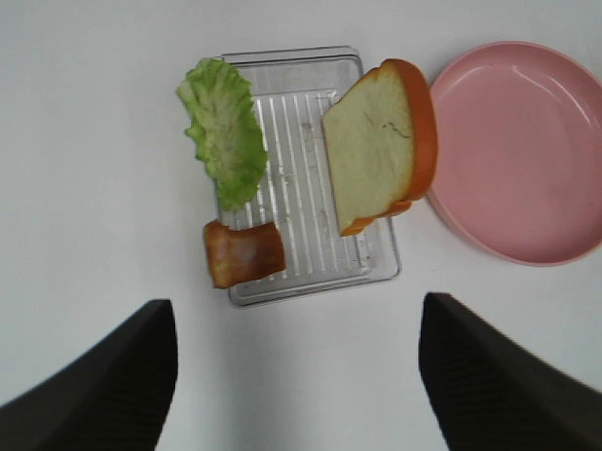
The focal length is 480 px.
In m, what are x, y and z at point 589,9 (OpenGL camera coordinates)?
(0.307, 0.230, -0.509)

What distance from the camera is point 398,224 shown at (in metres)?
0.429

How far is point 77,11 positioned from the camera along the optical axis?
406 mm

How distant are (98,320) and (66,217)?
0.084 metres

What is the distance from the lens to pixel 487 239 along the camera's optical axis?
1.417 ft

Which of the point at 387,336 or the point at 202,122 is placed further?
the point at 387,336

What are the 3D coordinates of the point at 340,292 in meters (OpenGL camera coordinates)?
(0.033, -0.057, -0.409)

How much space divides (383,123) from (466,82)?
0.578 feet

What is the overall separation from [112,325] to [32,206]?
11.1 cm

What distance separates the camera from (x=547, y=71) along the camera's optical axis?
1.522 ft

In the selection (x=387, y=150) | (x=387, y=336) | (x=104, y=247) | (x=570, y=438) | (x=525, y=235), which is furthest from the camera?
(x=525, y=235)

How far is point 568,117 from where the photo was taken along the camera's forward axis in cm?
46.9

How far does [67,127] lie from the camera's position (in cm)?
38.8

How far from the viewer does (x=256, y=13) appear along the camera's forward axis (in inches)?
17.20

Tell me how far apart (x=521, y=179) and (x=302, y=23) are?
0.824 feet

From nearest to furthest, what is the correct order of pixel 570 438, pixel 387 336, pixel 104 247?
pixel 570 438, pixel 104 247, pixel 387 336

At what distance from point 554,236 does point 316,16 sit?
0.984 feet

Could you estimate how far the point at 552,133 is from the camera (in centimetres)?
46.6

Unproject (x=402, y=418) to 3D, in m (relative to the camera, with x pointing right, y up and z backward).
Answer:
(0.082, -0.156, -0.401)

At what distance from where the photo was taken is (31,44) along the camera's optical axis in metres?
0.394

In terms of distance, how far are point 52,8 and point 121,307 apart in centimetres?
25.9

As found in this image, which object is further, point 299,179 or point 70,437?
point 299,179

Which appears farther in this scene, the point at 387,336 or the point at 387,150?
the point at 387,336
